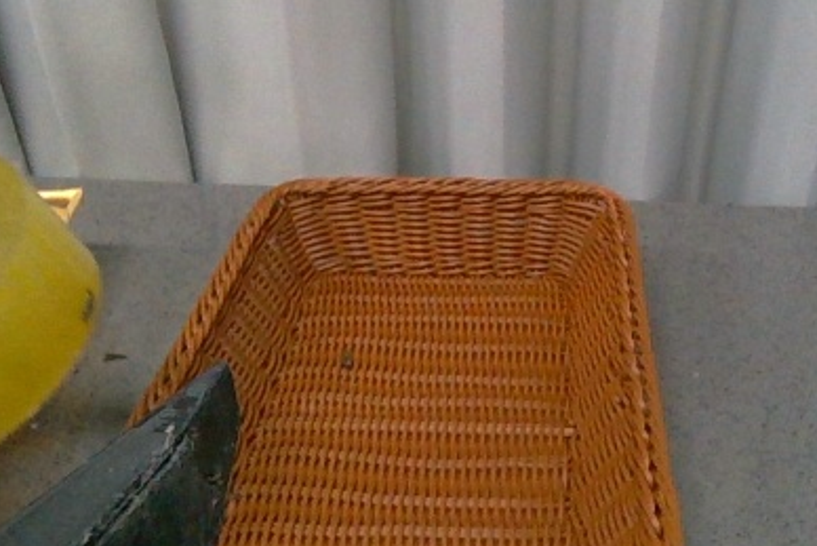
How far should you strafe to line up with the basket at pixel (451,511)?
left by 0.031 m
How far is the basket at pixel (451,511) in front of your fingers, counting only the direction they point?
about 0.197 m
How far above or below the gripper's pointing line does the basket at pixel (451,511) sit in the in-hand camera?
down by 0.264 m
